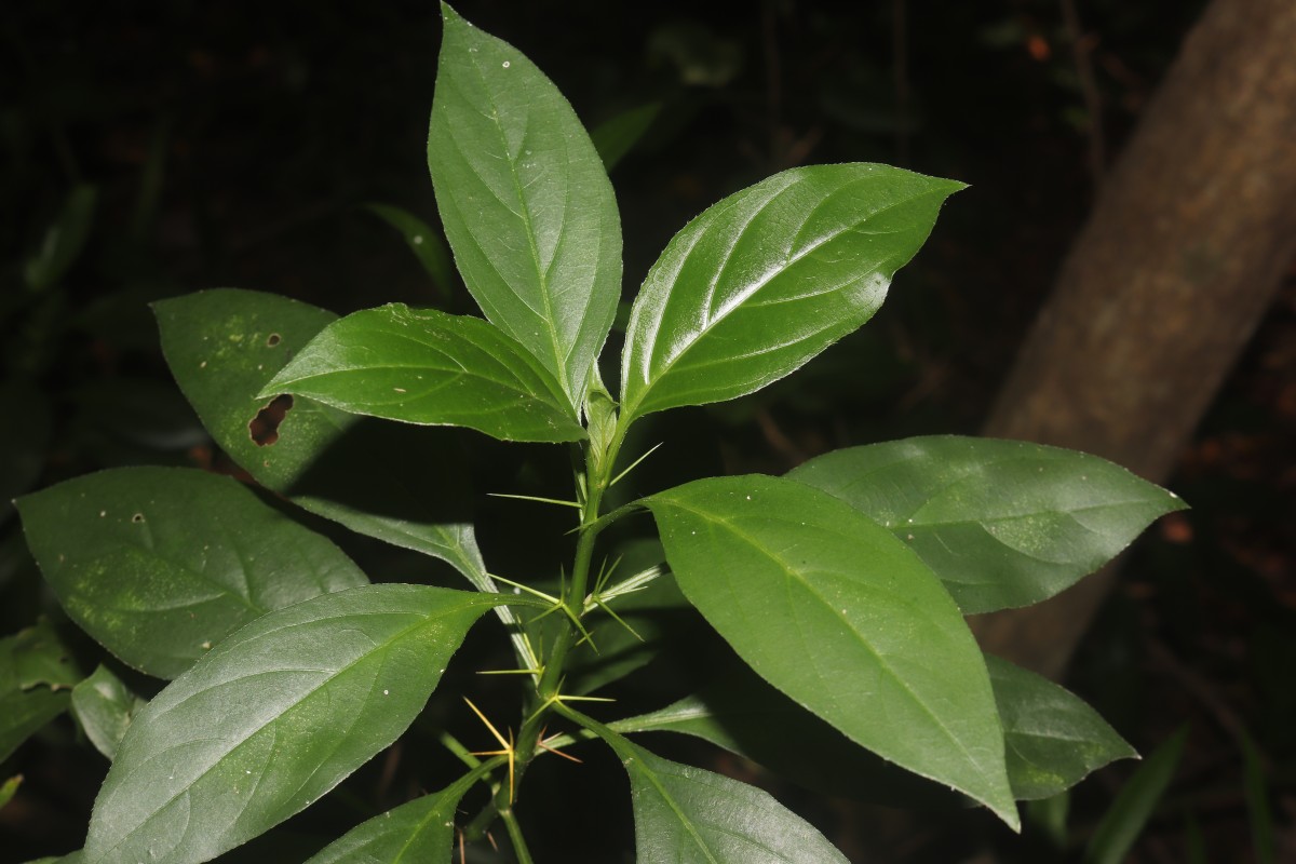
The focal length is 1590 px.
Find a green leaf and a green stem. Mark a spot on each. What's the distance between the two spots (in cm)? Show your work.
Green leaf: pixel (994, 509), depth ≈ 37.7 cm
Green stem: pixel (558, 649), depth ≈ 35.9 cm
Difference across the image ≈ 10.7 cm
Depth difference = 37.7 - 35.9 = 1.8 cm
Straight-line distance = √(difference across the image² + depth difference²) = √(10.7² + 1.8²) = 10.9 cm
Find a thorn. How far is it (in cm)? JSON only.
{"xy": [501, 744], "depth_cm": 40.3}
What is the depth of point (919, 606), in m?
0.294
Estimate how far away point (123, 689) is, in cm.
41.5
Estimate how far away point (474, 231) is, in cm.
35.0
